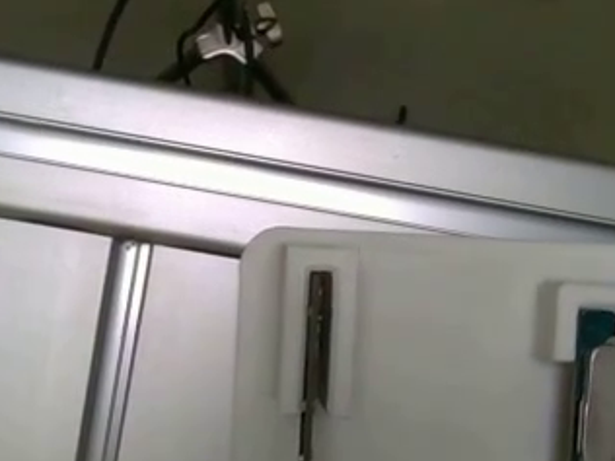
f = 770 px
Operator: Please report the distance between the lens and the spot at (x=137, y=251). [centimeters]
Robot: The range from the camera to the spot at (x=137, y=251) is 18.5 cm.
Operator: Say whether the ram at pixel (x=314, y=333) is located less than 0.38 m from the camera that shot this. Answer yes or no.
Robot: Yes.
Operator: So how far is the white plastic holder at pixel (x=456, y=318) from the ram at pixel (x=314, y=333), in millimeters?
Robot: In the real scene, the white plastic holder at pixel (x=456, y=318) and the ram at pixel (x=314, y=333) are separated by 43 mm, point to point.
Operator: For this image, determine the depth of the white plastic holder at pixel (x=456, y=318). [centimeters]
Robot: Along the camera's viewing axis, the white plastic holder at pixel (x=456, y=318) is 18.2 cm out.
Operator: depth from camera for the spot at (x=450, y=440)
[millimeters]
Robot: The estimated depth of the spot at (x=450, y=440) from the camera is 180 mm.
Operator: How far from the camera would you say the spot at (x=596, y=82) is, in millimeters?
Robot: Looking through the camera, the spot at (x=596, y=82) is about 1097 mm away.
